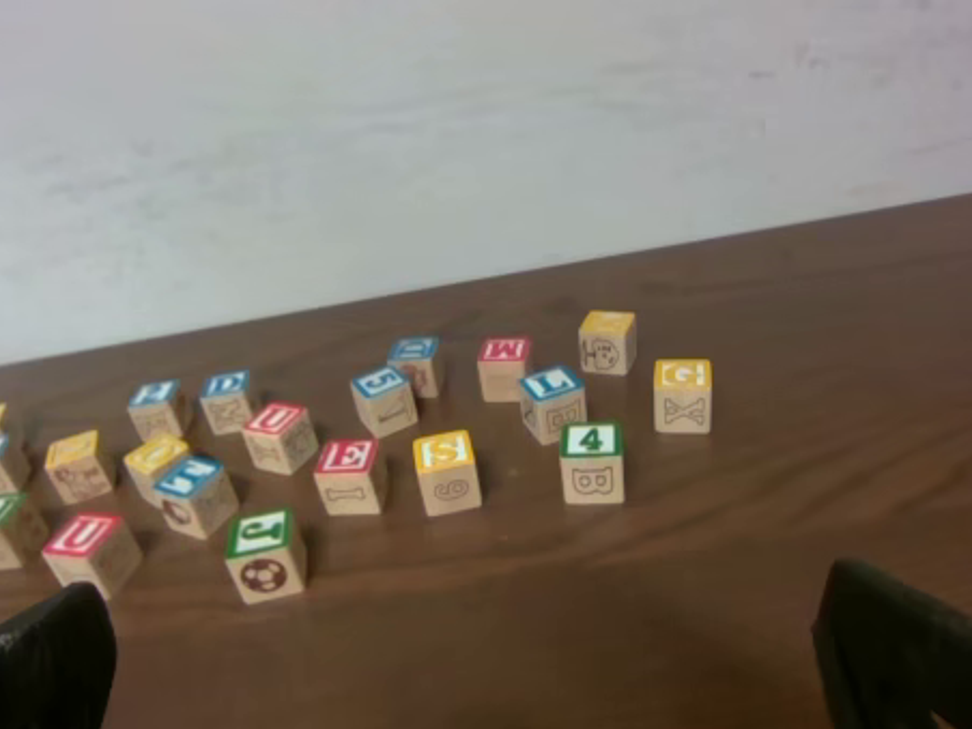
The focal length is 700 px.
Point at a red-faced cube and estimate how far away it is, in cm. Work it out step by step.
Position in the image: (91, 549)
Edge pixels: (66, 525), (123, 583)
Size in the image = √((123 − 66)² + (583 − 525)²) = 81 px
True size ≈ 4.2 cm
Depth = focal length × true size / size in the image = 700 × 4.2 / 81 = 36.3 cm
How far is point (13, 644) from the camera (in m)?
0.076
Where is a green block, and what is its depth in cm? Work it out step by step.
Position in the image: (263, 530)
Edge pixels: (230, 539), (291, 526)
Size in the image = √((291 − 230)² + (539 − 526)²) = 62 px
True size ≈ 3.0 cm
Depth = focal length × true size / size in the image = 700 × 3.0 / 62 = 33.9 cm
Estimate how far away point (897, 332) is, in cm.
43.9
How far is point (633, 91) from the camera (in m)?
0.545
